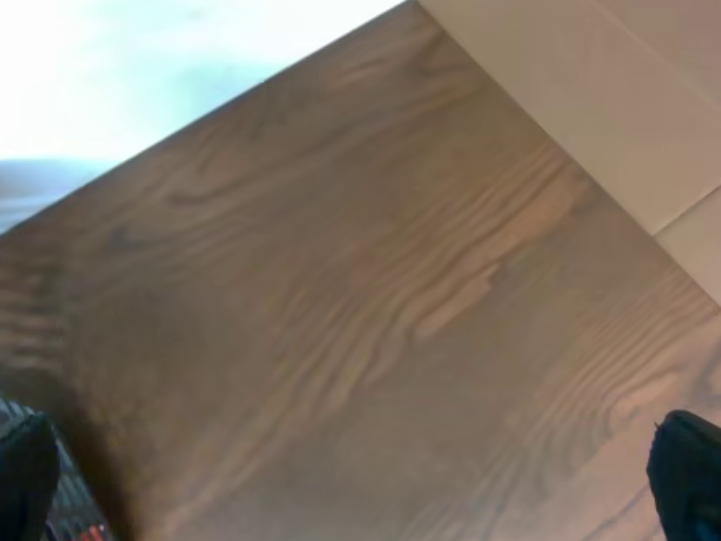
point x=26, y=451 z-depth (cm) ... 8
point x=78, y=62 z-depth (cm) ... 45
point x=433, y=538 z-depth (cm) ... 47
